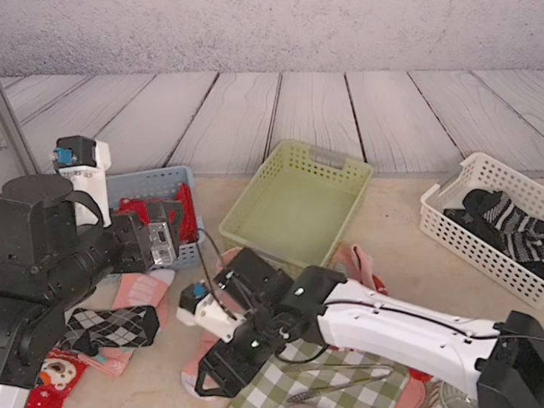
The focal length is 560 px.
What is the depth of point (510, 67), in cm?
107.2
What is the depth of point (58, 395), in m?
0.905
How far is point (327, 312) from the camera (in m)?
0.600
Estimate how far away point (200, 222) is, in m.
1.050
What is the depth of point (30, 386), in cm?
44.8
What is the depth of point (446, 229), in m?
1.073
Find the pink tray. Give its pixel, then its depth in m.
(409, 405), 0.887 m
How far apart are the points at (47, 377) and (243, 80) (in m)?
0.637
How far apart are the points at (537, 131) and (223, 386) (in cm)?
87.1
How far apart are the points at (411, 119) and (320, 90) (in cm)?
20.3
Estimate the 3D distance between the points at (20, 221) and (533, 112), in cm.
104.8
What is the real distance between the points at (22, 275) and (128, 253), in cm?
13.0
